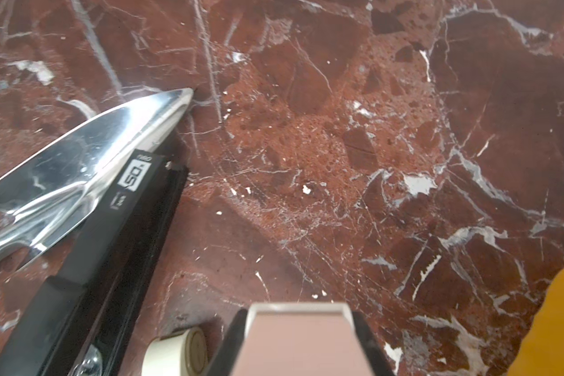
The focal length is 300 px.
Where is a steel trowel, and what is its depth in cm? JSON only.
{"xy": [51, 191], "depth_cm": 22.0}
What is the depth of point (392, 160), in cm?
21.8
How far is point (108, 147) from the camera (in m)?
0.222
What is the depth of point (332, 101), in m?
0.238
